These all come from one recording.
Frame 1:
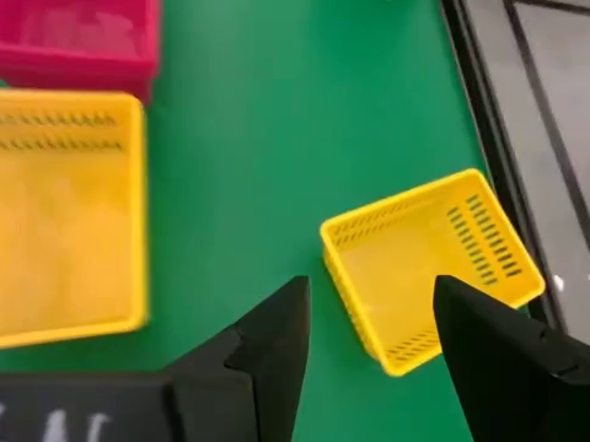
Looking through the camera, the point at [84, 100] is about 256 millimeters away.
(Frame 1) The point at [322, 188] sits 336 millimeters from the camera.
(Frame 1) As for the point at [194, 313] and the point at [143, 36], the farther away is the point at [143, 36].
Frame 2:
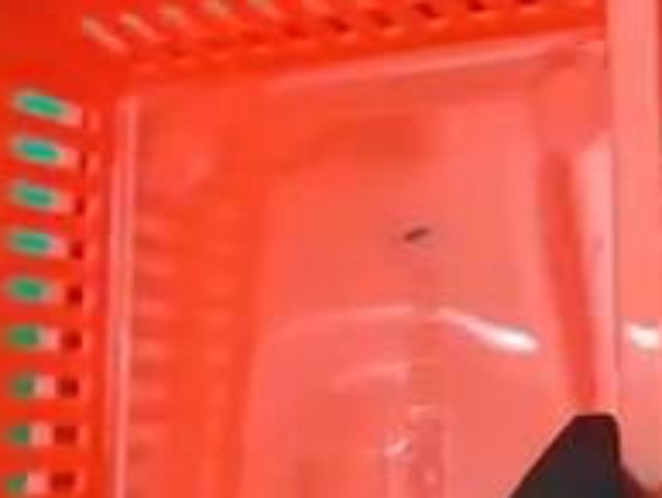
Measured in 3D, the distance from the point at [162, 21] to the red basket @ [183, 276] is 38 millimeters.
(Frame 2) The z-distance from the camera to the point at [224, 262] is 175 millimeters.
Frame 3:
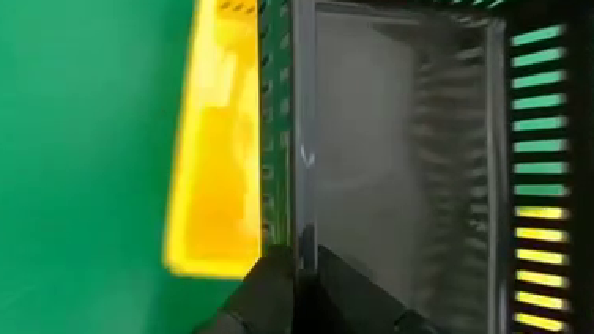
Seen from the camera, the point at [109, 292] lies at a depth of 260 millimeters.
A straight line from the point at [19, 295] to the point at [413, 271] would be 190 millimeters long.
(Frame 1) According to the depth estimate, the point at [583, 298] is 1218 millimeters from the camera.
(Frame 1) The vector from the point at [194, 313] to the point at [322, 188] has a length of 140 millimeters.
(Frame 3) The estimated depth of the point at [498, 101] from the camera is 199 millimeters.
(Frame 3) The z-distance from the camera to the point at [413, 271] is 186 millimeters.
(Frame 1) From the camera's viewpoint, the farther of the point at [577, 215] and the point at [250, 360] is the point at [577, 215].
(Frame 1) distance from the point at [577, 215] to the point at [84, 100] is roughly 1562 millimeters
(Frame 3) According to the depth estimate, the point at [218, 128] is 273 millimeters from the camera.
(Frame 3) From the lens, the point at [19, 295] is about 242 millimeters away.
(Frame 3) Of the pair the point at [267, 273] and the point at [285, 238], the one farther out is the point at [285, 238].
